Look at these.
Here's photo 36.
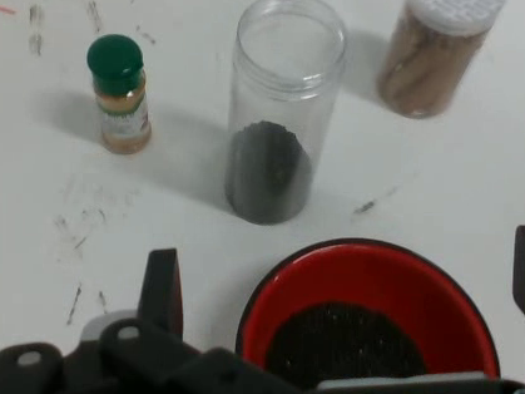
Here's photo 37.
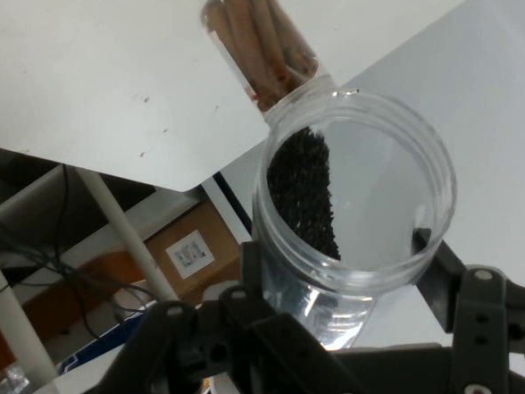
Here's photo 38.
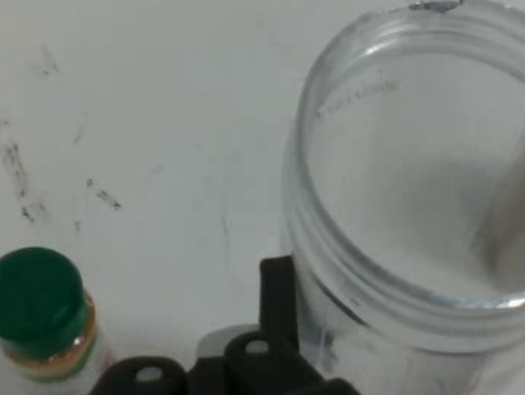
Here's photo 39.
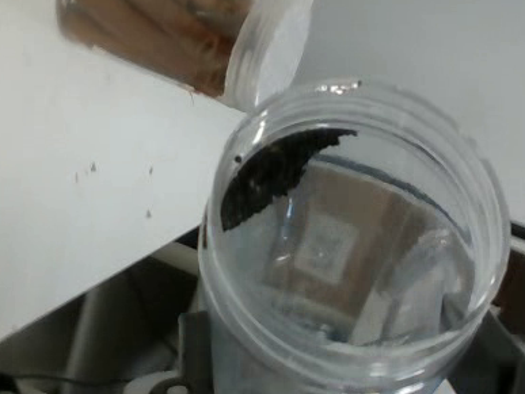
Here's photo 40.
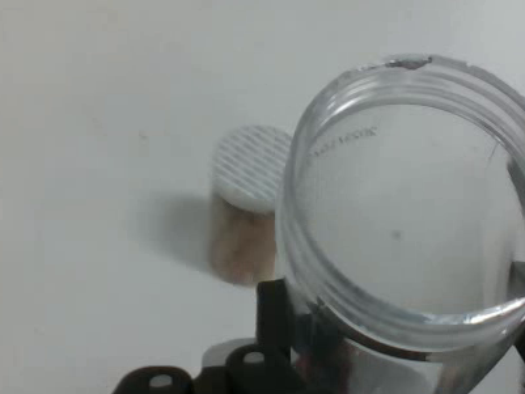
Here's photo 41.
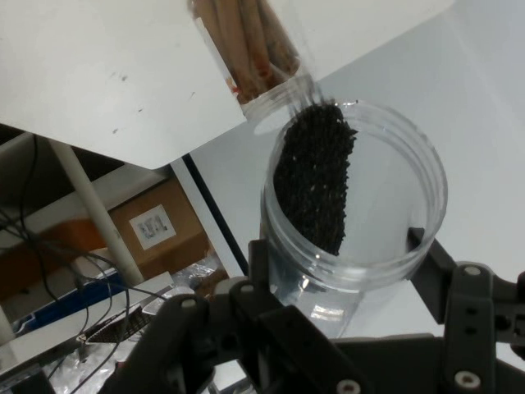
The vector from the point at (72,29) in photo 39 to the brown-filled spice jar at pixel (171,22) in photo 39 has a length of 6.0 centimetres.
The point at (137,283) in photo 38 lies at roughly 44.3 centimetres from the camera.
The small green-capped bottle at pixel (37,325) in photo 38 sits 32.6 centimetres from the camera.
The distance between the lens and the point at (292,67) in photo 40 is 74.9 centimetres.
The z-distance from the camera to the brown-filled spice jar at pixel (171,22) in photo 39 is 41.3 centimetres.
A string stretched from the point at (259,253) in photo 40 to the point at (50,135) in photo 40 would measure 22.7 centimetres.
